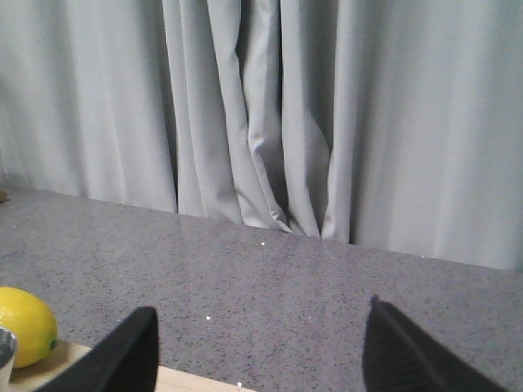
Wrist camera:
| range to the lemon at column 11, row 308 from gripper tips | 326 mm |
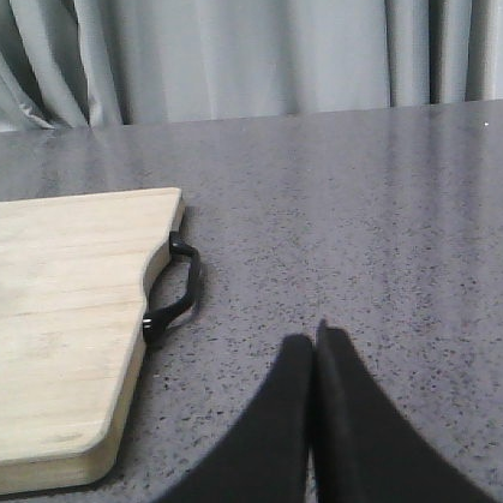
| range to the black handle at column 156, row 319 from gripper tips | 191 mm |
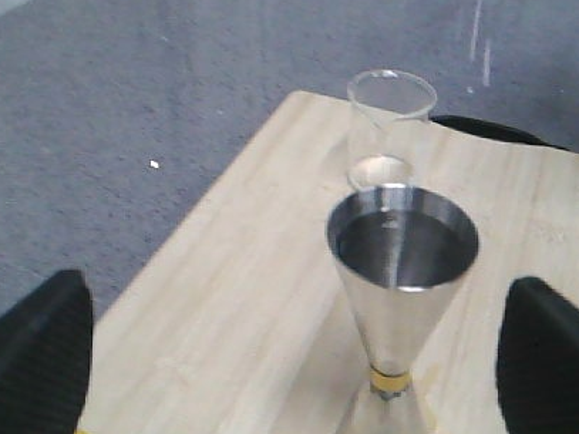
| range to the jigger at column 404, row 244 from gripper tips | 116 mm |
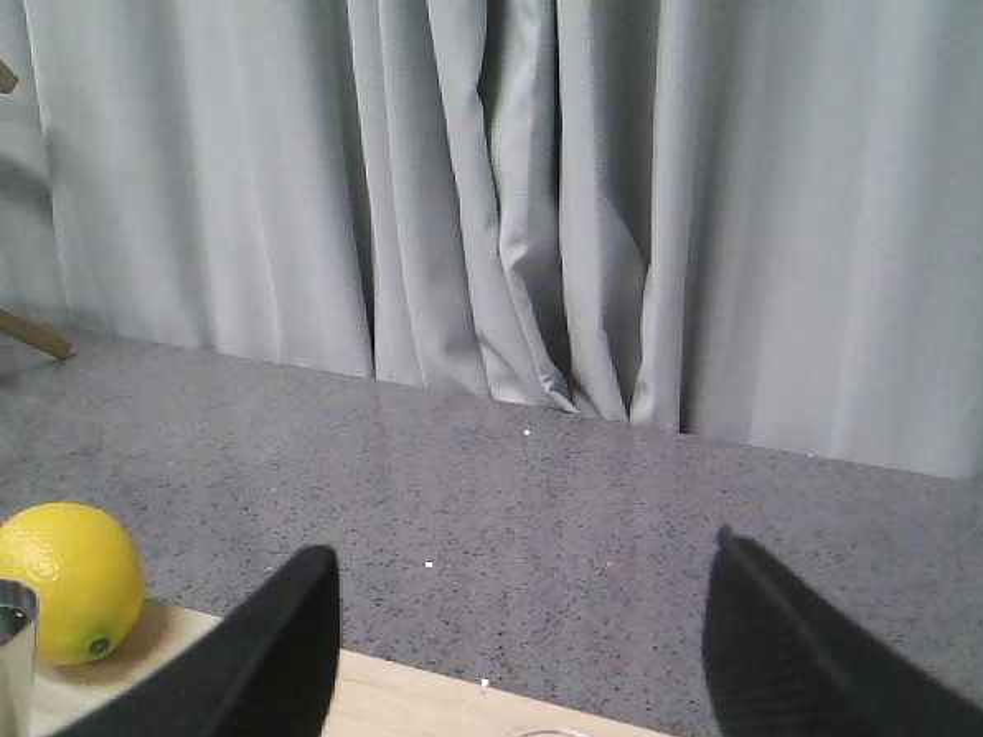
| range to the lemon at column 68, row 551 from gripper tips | 325 mm |
